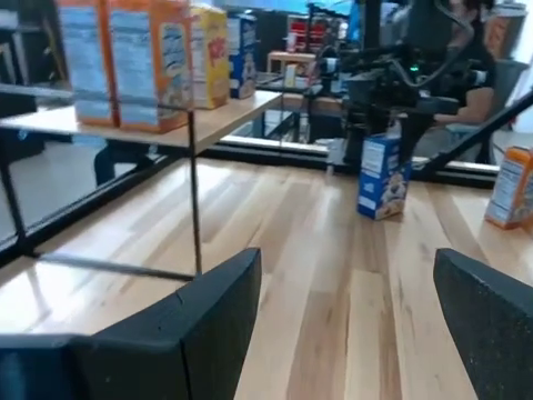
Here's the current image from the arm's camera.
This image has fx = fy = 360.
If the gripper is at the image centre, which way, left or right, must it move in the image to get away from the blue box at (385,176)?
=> left
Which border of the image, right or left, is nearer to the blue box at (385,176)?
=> right
